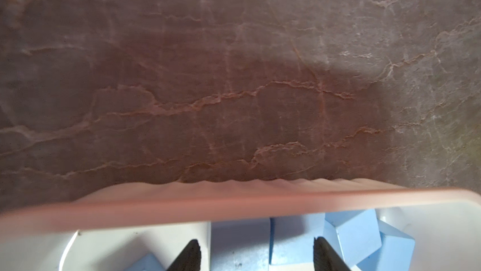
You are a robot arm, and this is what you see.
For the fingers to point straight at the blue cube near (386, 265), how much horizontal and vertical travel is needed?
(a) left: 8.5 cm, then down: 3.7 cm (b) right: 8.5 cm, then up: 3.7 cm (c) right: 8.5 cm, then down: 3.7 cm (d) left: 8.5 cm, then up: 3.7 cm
(c)
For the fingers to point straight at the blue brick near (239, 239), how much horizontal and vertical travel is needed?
Left: 0.9 cm, then up: 0.5 cm.
